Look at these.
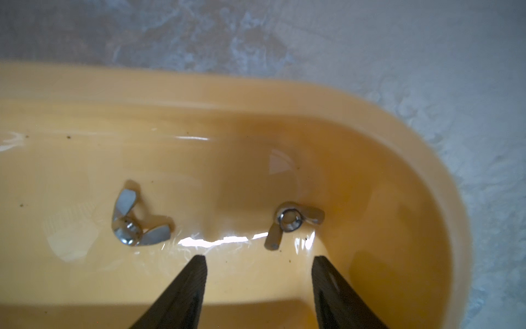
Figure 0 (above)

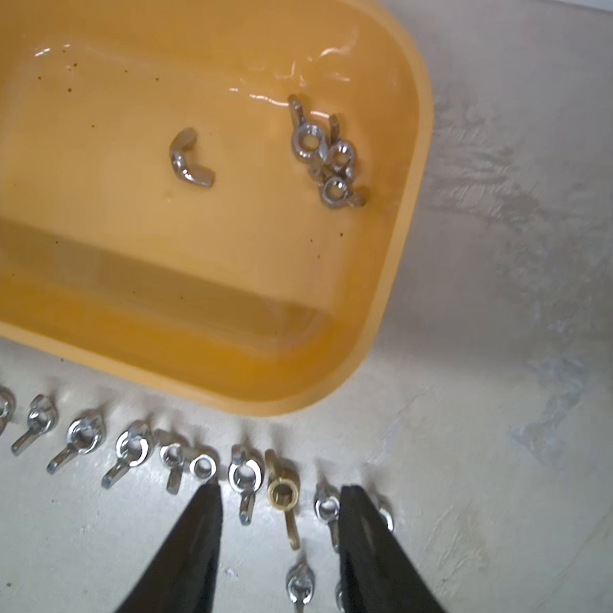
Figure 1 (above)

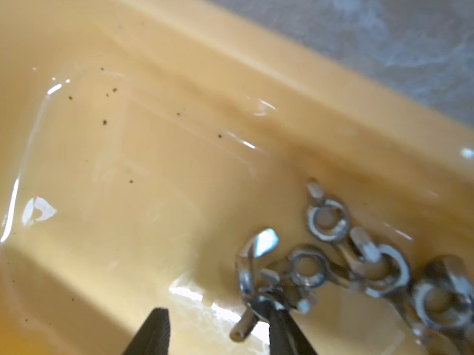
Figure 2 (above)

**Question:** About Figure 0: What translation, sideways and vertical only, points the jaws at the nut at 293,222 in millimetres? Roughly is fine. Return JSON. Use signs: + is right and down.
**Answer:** {"right_mm": 19, "down_mm": -11}

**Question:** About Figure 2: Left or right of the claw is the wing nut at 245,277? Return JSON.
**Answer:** {"value": "right"}

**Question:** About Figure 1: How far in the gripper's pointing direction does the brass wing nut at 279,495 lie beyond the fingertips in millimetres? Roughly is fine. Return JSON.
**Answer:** {"value_mm": 74}

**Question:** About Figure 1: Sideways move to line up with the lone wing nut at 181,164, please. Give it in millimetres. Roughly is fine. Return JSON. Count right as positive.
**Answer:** {"right_mm": -59}

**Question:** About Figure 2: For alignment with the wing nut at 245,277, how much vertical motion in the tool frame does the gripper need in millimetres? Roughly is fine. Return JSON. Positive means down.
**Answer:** {"down_mm": -7}

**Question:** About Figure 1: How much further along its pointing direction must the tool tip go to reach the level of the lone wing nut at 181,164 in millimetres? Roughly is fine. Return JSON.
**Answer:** {"value_mm": 157}

